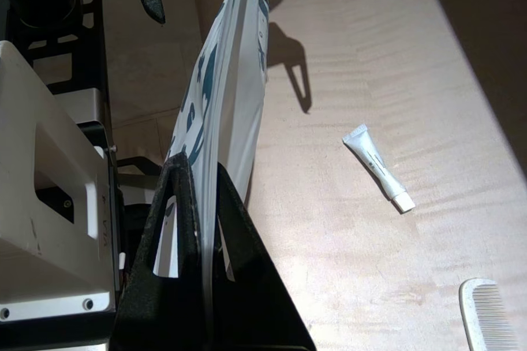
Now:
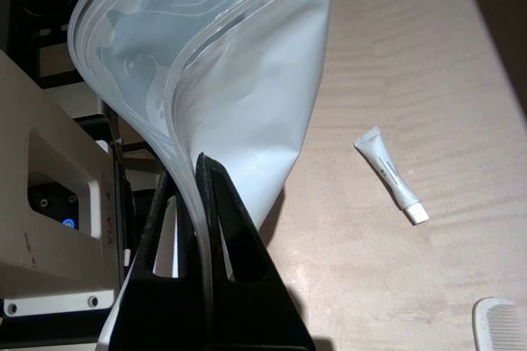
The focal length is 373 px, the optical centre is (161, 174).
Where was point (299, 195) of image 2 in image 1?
[293, 189]
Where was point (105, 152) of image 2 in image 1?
[101, 157]
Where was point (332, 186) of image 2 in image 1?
[324, 180]
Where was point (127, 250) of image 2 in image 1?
[122, 253]
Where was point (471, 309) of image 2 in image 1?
[457, 290]
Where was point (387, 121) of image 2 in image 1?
[372, 120]
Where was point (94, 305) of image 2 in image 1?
[89, 308]
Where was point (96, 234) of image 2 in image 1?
[93, 234]
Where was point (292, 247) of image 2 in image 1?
[288, 237]
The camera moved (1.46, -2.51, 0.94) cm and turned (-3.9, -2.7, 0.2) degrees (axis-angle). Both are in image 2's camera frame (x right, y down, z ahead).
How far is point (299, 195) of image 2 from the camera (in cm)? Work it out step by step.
Match in image 1: (293, 189)
Lens distortion: small
Without the rotation = (293, 189) rotated by (3.9, 2.7, -0.2) degrees = (313, 163)
Disparity in y = 163 − 195 = -32 px
Pixels from centre = 163 − 174 = -11 px
Depth = (focal length × move down − pixels from centre × move ahead) ÷ disparity = (373 × (-2.51) − (-11) × 0.94) ÷ (-32) = (-936.23 − (-10.34)) ÷ (-32) = -925.89 ÷ (-32) = 28.9 cm
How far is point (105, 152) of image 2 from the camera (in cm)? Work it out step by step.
Match in image 1: (101, 157)
Lens distortion: small
Without the rotation = (101, 157) rotated by (3.9, 2.7, -0.2) degrees = (119, 132)
Disparity in y = 132 − 152 = -20 px
Pixels from centre = 132 − 174 = -42 px
Depth = (focal length × move down − pixels from centre × move ahead) ÷ disparity = (373 × (-2.51) − (-42) × 0.94) ÷ (-20) = (-936.23 − (-39.48)) ÷ (-20) = -896.75 ÷ (-20) = 44.8 cm
